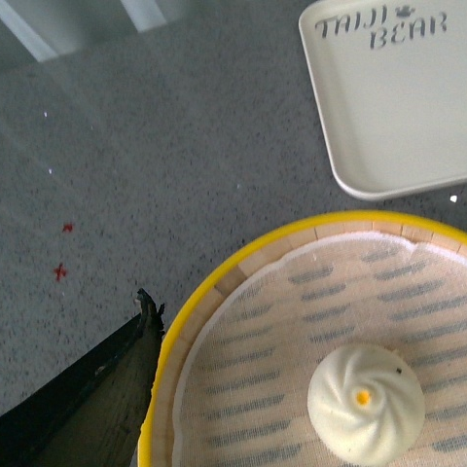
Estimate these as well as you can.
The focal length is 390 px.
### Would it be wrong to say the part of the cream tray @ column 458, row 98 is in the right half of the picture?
No.

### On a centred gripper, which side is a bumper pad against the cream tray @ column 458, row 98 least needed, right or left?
Left.

